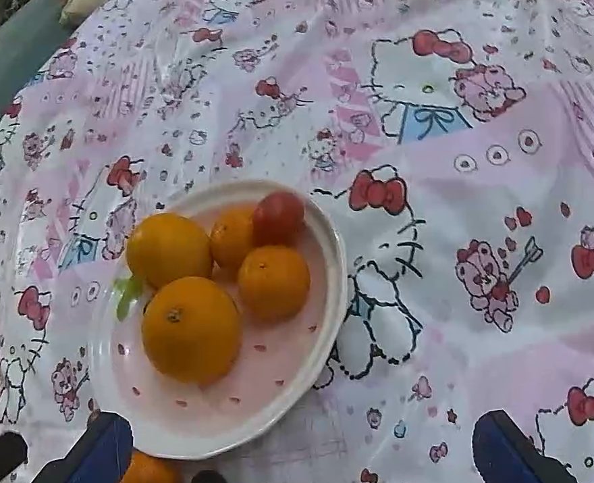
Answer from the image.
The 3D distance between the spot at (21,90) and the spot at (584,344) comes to 27.2 in.
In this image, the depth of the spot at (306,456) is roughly 7.8 in.
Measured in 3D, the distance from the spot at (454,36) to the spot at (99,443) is 14.2 in.
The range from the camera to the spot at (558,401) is 6.2 in.
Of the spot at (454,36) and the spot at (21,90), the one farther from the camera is the spot at (21,90).
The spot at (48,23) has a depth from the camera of 24.7 in.
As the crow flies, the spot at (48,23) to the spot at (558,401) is 36.3 in.
